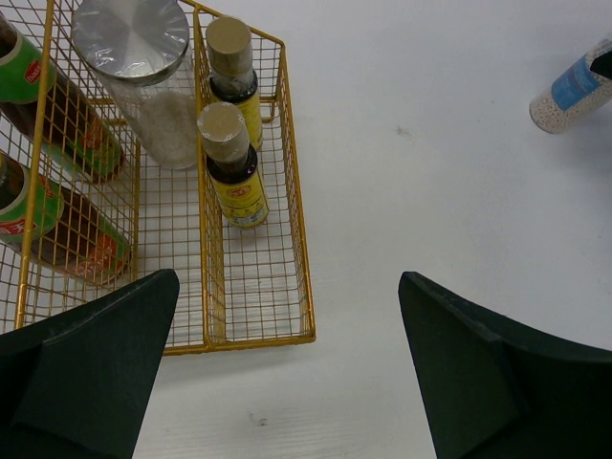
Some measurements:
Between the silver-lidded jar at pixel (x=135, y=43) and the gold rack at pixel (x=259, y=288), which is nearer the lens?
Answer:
the silver-lidded jar
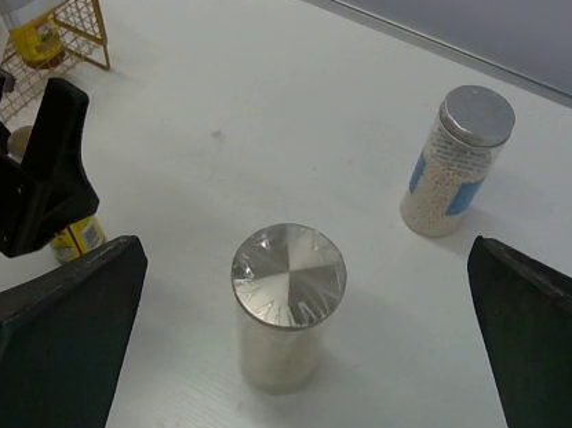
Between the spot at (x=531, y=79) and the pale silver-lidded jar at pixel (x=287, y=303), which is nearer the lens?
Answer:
the pale silver-lidded jar at pixel (x=287, y=303)
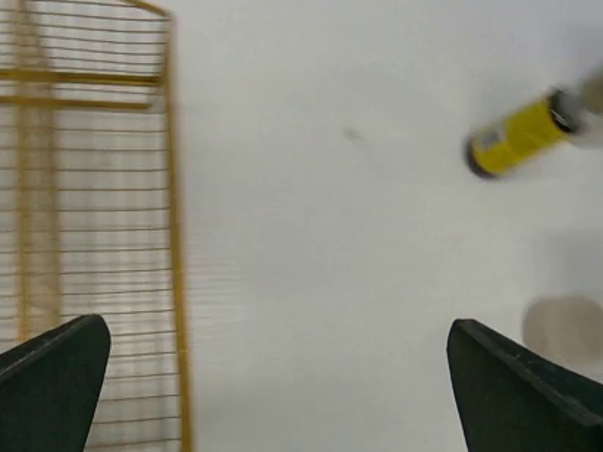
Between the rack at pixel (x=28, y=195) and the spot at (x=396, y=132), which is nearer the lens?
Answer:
the rack at pixel (x=28, y=195)
